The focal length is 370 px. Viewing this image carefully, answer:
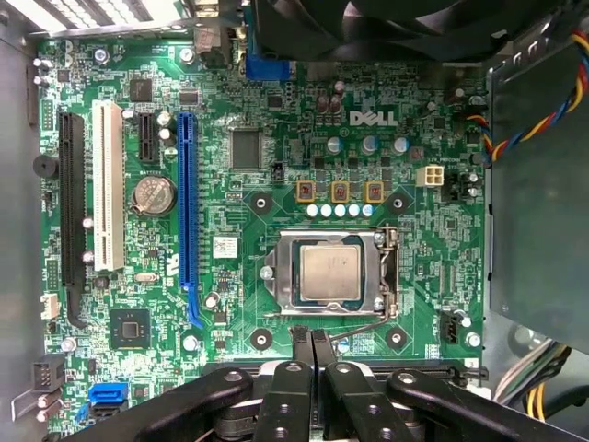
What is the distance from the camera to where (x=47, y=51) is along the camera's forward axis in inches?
7.65

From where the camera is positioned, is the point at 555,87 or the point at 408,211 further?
the point at 408,211

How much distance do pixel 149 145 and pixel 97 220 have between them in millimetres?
46

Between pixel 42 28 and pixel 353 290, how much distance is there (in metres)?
0.211

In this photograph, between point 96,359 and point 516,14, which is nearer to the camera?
point 516,14

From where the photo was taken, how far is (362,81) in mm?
199

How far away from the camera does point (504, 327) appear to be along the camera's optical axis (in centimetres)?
21.5

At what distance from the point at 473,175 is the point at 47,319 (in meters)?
0.241

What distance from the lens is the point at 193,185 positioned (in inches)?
7.53

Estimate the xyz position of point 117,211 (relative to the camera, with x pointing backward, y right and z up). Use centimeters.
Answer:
(-18.9, -9.1, 0.9)

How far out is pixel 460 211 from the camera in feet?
0.665

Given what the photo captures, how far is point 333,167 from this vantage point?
0.656 feet

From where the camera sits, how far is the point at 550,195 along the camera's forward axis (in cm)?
16.5

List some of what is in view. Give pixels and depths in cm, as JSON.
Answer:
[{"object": "cpu", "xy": [330, 273], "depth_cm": 19.5}, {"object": "green board", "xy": [240, 184], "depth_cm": 19.9}]

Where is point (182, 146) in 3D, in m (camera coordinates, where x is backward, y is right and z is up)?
(-0.188, -0.057, 0.042)

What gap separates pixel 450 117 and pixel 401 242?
2.94 inches

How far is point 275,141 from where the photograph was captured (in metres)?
0.199

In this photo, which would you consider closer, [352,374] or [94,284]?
[352,374]
